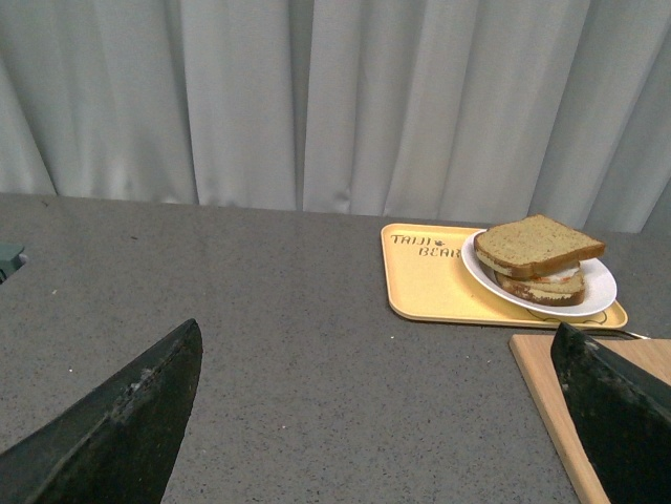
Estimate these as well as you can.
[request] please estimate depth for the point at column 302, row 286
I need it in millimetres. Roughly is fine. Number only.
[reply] 570
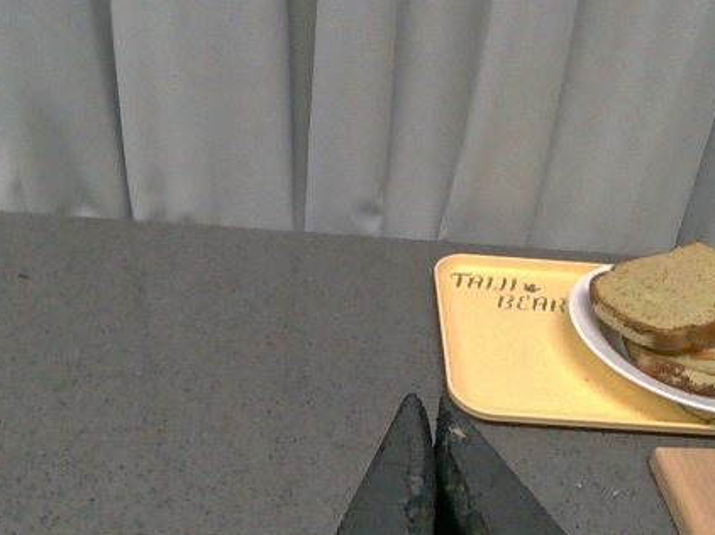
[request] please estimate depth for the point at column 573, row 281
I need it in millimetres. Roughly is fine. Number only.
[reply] 677
